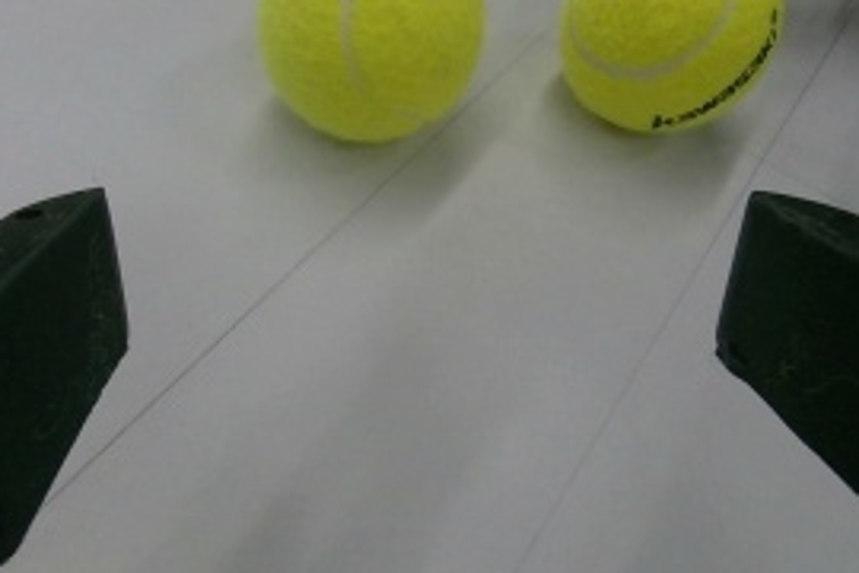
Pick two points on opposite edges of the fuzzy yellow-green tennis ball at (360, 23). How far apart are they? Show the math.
Actual size ≈ 6.2 cm
Edges: (259, 23), (481, 23)
Size in pixels = 481 - 259 = 222 px
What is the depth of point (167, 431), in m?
0.16
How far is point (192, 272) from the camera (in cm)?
19.0
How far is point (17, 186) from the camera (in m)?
0.20
